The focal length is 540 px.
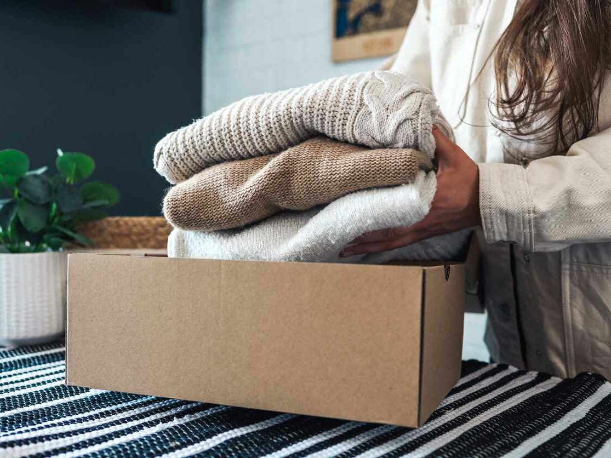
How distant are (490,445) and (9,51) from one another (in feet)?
5.77

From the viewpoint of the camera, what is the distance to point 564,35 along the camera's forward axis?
57 cm

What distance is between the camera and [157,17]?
6.86ft

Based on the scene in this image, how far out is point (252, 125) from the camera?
1.59ft

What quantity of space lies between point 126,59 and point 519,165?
175cm

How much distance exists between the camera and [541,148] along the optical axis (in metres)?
0.64

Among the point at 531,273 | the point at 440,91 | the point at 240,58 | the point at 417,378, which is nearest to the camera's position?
the point at 417,378

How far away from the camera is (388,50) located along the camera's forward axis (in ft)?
5.71

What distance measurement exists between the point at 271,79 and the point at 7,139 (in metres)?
0.92

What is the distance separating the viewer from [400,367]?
15.3 inches

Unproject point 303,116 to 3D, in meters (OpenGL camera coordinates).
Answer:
(0.00, 0.10, -0.47)

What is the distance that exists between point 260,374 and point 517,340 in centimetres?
45

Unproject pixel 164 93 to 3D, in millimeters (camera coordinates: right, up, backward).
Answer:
(-563, 540, -2135)

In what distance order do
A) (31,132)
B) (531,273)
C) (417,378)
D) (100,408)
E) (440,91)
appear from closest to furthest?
1. (417,378)
2. (100,408)
3. (531,273)
4. (440,91)
5. (31,132)

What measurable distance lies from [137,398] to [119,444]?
101 millimetres

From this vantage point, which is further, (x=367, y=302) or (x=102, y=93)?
(x=102, y=93)

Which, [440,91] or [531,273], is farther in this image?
[440,91]

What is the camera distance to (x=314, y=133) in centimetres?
49

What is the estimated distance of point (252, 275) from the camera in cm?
42

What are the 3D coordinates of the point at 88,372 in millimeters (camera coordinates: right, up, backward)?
(-199, -131, -488)

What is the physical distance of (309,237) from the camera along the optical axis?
1.55 ft

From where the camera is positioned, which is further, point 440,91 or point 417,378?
point 440,91

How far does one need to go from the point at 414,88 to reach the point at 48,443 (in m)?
0.41
